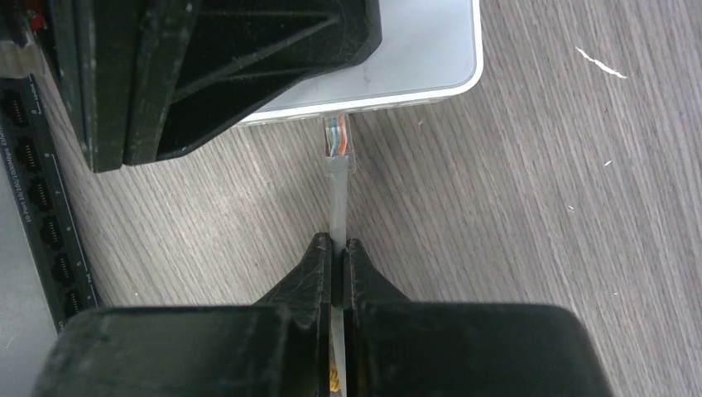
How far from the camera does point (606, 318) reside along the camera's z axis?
16.7cm

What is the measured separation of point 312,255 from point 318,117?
59 mm

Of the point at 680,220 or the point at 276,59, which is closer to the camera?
the point at 276,59

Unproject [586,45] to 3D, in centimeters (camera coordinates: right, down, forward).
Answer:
(10.0, -6.6, 14.7)

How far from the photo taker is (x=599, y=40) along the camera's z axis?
0.482 feet

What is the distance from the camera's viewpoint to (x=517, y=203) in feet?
0.509

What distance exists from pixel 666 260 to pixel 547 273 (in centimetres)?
5.7

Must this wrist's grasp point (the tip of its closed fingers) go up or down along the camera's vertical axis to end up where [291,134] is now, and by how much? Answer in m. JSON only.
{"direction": "up", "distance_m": 0.046}

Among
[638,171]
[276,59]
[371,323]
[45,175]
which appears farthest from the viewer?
[638,171]

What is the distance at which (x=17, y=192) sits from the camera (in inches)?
4.69

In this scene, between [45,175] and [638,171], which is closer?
[45,175]

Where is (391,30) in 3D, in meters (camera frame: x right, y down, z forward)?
(0.015, -0.058, 0.119)

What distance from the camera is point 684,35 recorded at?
14.9 centimetres

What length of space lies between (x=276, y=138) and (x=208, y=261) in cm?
5.9

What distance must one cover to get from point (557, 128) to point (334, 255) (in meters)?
0.111

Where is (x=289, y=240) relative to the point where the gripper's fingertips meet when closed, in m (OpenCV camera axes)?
(-0.021, -0.002, 0.002)

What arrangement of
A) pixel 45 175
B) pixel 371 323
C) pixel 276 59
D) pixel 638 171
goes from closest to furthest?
1. pixel 371 323
2. pixel 276 59
3. pixel 45 175
4. pixel 638 171

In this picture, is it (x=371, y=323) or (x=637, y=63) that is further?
(x=637, y=63)

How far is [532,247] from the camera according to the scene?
0.521 ft

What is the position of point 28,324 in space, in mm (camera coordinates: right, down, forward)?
(-113, 43, 126)

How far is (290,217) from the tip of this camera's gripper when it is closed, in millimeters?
24

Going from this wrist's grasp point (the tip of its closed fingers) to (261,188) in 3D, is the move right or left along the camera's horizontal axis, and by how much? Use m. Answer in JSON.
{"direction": "left", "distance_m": 0.032}

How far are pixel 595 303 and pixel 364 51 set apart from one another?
0.508ft

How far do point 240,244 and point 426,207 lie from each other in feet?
0.263

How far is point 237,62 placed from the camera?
2.57 inches

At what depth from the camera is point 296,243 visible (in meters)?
0.151

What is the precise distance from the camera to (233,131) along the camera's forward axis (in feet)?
0.469
